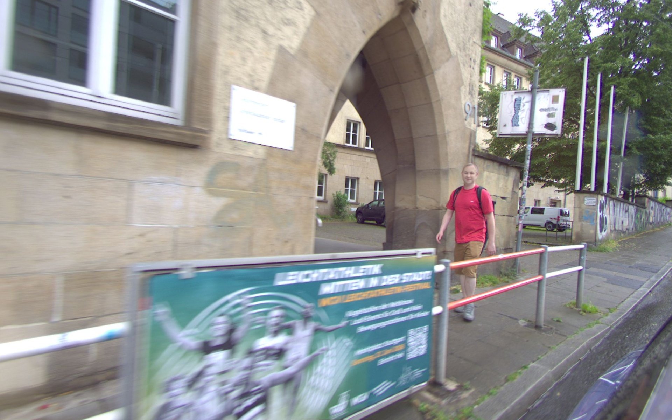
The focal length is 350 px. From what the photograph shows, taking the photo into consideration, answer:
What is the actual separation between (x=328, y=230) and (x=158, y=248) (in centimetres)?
1138

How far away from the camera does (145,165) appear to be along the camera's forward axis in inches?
102

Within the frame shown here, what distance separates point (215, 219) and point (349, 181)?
22.0m

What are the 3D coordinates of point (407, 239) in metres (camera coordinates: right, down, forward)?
(1.29, 0.55, 5.91)

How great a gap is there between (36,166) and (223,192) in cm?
124

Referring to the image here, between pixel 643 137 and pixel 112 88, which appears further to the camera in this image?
pixel 643 137

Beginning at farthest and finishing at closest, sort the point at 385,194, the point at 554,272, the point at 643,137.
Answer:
the point at 643,137 → the point at 554,272 → the point at 385,194

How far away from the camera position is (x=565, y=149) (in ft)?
57.9

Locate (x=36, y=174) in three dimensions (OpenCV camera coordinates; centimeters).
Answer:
(-186, -19, 219)

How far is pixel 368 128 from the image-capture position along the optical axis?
6.95 metres

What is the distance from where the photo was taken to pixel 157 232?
267cm

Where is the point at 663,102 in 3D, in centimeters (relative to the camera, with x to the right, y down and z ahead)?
(1518, -458, 1588)

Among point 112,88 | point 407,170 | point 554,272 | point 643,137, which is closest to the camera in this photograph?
point 112,88

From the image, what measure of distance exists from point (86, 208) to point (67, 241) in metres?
0.23

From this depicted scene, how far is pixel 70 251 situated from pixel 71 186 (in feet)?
1.38

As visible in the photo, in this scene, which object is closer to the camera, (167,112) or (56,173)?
(56,173)

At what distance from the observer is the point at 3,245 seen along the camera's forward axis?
6.92 ft

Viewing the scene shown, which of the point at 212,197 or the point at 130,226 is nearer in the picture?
the point at 130,226

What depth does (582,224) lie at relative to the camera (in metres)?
11.4

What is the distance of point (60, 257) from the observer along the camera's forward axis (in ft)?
7.46

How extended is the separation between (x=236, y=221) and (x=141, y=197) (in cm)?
77

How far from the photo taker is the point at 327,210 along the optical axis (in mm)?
23527

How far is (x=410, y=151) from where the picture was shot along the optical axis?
596cm
